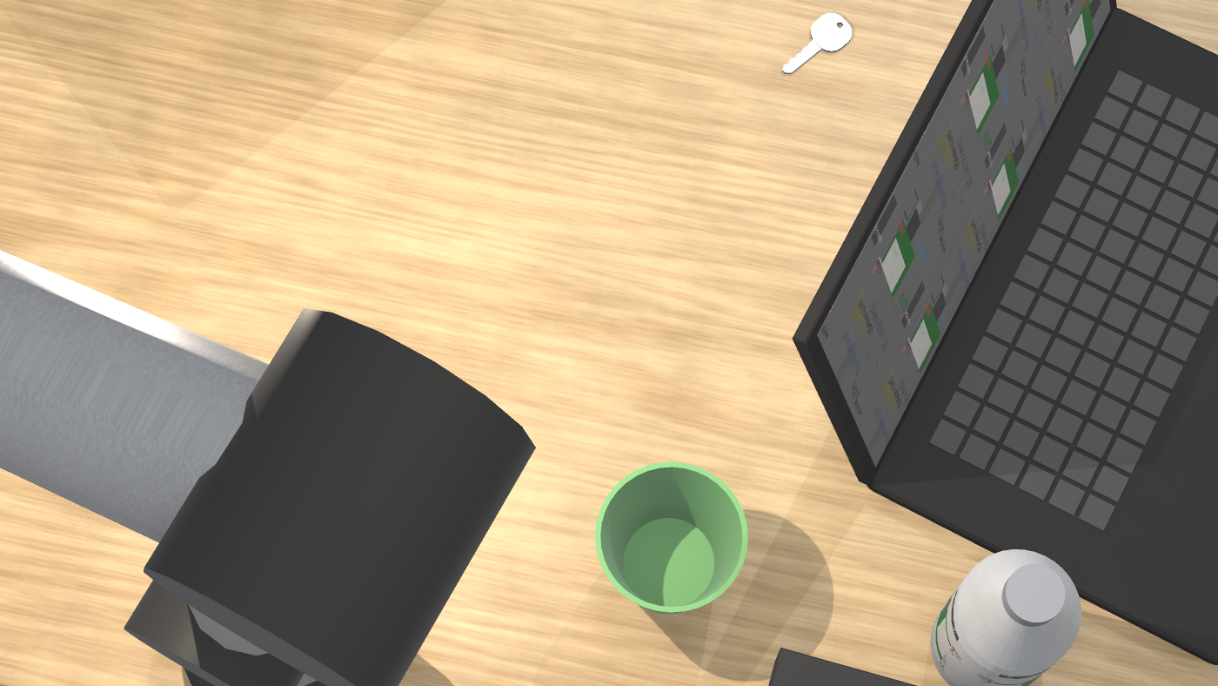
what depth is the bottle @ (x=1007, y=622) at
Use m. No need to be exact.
1.2 metres
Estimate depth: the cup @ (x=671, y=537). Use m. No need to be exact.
1.4 metres
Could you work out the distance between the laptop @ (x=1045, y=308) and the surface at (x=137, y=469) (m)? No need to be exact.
0.8 metres
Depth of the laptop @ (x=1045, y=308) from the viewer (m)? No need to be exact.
1.4 metres
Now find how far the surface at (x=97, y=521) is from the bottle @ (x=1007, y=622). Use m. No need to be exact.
0.5 metres
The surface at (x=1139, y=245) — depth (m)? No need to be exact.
1.4 metres
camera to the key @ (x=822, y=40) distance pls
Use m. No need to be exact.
1.5 metres
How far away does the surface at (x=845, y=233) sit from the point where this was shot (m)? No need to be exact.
1.4 metres
